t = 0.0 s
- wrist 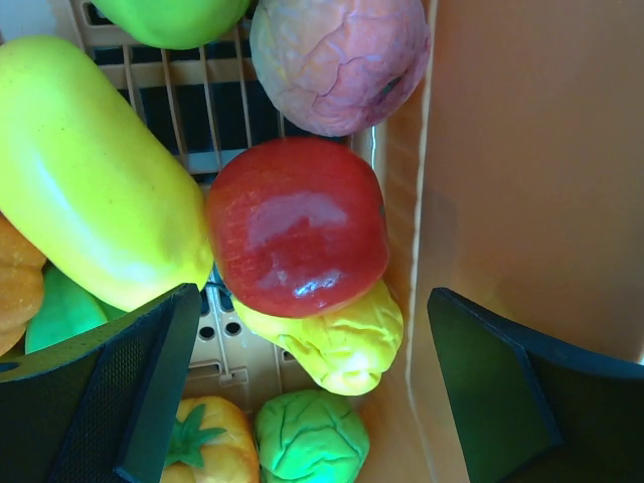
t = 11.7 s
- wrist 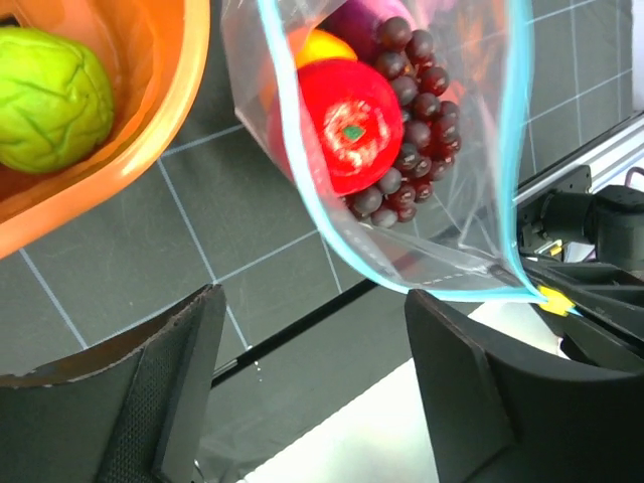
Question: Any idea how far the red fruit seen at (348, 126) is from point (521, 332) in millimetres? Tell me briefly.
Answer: About 471 mm.

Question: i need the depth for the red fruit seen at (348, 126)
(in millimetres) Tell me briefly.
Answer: Roughly 216 mm.

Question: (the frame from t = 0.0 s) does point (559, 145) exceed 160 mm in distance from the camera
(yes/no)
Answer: No.

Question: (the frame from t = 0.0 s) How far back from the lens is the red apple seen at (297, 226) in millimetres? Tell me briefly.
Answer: About 146 mm from the camera.

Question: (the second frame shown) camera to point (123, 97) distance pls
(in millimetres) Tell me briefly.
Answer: Approximately 237 mm.

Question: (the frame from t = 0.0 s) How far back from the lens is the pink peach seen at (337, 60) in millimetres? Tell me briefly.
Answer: 127 mm or so.

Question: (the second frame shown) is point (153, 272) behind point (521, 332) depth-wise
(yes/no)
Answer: No.

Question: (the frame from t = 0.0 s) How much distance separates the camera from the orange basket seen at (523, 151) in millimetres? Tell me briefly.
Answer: Looks like 116 mm.

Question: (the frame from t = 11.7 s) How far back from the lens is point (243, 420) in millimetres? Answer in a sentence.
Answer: The camera is 360 mm from point (243, 420).

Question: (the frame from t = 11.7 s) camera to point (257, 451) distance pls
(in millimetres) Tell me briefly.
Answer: Somewhere near 373 mm.

